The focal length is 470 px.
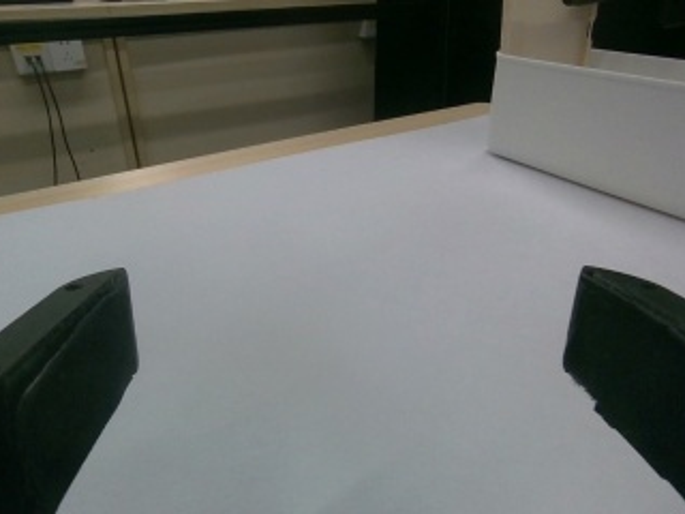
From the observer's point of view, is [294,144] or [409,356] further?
[294,144]

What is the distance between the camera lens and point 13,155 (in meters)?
1.19

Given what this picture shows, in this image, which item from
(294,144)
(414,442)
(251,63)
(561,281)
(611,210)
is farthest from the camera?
(251,63)

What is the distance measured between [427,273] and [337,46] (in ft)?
5.37

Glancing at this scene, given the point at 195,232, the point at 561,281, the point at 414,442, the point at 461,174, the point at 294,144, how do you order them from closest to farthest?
the point at 414,442
the point at 561,281
the point at 195,232
the point at 461,174
the point at 294,144

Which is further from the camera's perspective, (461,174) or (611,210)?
(461,174)

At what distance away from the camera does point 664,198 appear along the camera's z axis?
0.37 m

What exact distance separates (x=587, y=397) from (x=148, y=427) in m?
0.20

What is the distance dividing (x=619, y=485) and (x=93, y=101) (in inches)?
57.32

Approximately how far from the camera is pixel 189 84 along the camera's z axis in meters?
1.44

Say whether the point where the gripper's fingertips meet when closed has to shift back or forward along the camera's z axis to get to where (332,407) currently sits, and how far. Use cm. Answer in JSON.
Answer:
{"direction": "forward", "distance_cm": 9.4}

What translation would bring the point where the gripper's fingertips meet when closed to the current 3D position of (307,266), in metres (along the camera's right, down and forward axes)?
(-0.023, -0.001, 0.186)

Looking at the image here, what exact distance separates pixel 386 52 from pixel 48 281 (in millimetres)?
1329

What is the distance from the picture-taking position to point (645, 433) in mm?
81

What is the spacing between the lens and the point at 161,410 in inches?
7.90

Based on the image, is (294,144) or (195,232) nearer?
(195,232)

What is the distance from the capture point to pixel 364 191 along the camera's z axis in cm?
39.7

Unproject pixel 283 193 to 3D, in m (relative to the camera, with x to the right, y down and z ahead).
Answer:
(-0.050, -0.053, 0.387)

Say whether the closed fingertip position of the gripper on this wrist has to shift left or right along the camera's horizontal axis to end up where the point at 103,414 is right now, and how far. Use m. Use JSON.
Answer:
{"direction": "left", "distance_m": 0.041}

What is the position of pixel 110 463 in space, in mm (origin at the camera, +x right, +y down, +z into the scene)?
(-93, 83, 177)

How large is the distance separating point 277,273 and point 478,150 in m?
0.29

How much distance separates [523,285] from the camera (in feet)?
0.96

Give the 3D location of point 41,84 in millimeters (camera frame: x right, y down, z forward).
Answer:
(-799, -459, 1163)

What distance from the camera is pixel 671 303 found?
81 mm

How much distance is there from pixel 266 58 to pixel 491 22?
71.6 cm

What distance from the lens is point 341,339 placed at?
24.4 centimetres

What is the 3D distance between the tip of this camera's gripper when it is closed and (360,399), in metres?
0.11
